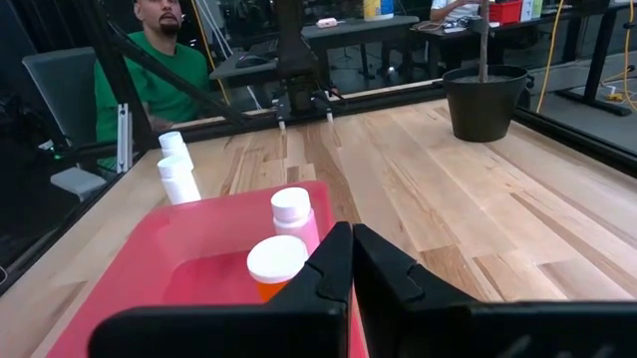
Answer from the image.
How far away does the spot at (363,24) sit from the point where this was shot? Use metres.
It's roughly 1.306 metres from the lens.
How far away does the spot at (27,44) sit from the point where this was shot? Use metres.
It's roughly 1.892 metres from the lens.
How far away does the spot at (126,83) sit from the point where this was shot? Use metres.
It's roughly 0.680 metres from the lens.
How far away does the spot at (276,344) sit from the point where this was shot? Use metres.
It's roughly 0.035 metres from the lens.
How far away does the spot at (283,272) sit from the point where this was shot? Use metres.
It's roughly 0.228 metres from the lens.
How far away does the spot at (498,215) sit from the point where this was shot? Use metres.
It's roughly 0.347 metres from the lens.
